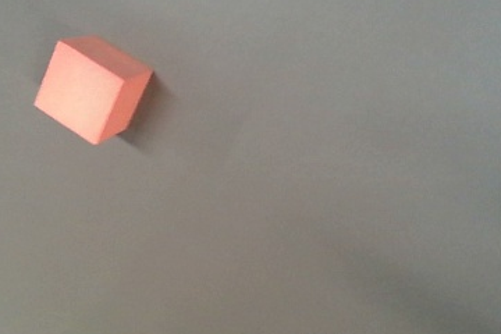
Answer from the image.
[INFO] width of the orange block @ (95, 84): 7.9 cm
[INFO] the orange block @ (95, 84) z distance from camera: 41.2 cm
